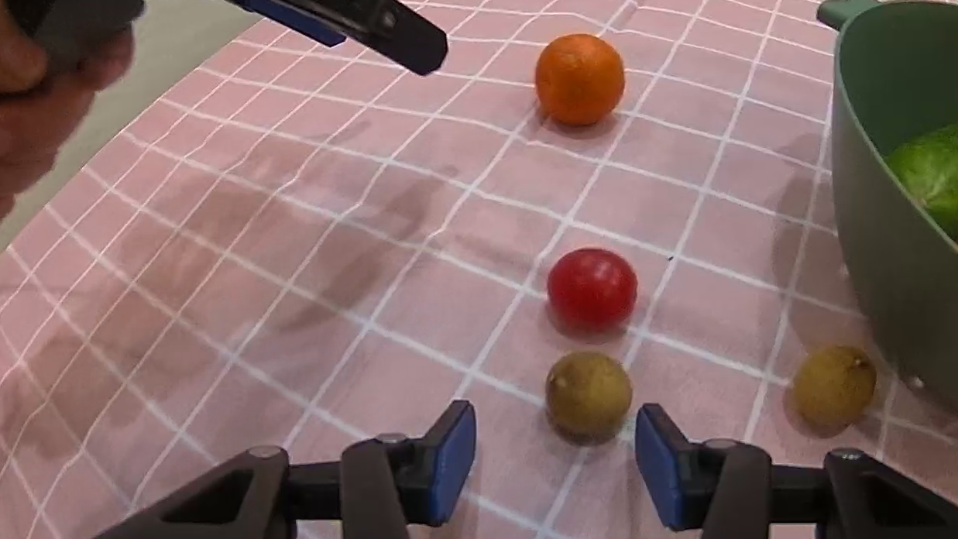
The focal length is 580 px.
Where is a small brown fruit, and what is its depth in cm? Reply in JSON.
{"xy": [589, 396], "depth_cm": 16.4}
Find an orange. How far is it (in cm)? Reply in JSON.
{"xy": [579, 79], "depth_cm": 24.4}
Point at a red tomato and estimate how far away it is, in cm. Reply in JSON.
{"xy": [591, 290], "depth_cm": 18.7}
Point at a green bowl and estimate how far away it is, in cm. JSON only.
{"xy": [915, 315], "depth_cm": 14.3}
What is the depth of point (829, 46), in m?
0.311
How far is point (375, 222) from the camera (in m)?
0.240
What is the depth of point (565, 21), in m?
0.335
